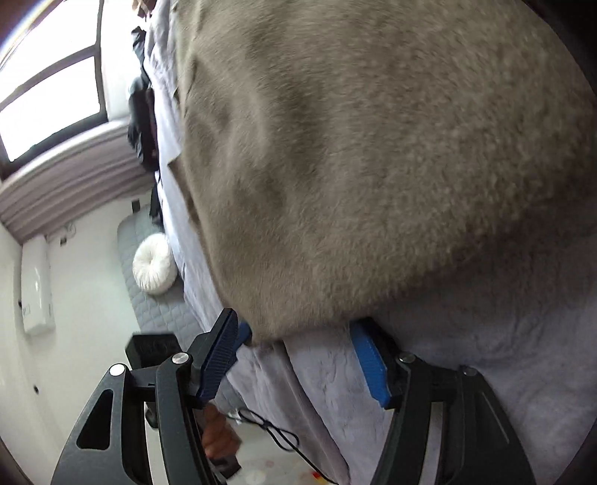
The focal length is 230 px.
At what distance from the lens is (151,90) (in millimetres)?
453

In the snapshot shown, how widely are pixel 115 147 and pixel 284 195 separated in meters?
2.098

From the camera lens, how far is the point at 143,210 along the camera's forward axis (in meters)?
1.532

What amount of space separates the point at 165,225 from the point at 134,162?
98.5 centimetres

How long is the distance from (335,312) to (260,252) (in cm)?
5.9

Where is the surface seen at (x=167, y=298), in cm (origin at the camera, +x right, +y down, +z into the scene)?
(-78.5, 27.5, 124.7)

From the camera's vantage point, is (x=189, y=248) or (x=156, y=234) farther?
(x=156, y=234)

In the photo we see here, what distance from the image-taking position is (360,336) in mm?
95

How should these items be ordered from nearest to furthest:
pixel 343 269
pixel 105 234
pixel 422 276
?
pixel 422 276, pixel 343 269, pixel 105 234

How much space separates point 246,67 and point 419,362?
0.142 m

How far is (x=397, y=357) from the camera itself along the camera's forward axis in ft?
0.254

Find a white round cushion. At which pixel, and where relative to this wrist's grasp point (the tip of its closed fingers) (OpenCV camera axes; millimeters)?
[155,265], offset (-834, 33, 1067)

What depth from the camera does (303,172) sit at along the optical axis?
79mm

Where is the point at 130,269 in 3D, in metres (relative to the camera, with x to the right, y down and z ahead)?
(-1.137, 0.109, 1.300)

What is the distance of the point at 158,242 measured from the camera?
1259 millimetres

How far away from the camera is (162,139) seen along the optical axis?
0.408 meters

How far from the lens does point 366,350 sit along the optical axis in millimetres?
88

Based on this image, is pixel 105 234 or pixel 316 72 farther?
pixel 105 234

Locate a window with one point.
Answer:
(52, 93)
